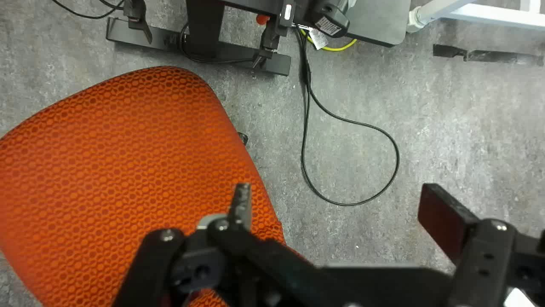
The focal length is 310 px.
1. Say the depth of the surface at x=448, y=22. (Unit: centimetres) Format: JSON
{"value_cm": 130}
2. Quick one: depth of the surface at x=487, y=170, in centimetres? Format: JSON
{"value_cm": 138}
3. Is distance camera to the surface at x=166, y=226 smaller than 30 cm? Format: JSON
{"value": false}
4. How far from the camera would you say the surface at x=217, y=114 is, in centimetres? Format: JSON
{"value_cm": 71}
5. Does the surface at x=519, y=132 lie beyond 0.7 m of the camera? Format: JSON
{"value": true}
